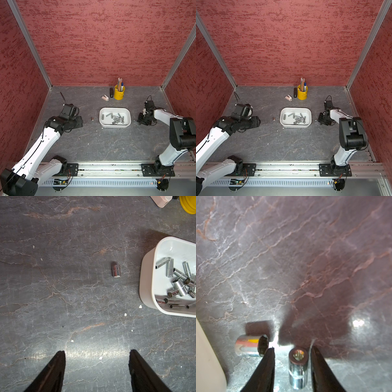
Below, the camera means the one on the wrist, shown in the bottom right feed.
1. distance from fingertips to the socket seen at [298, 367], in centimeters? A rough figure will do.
1
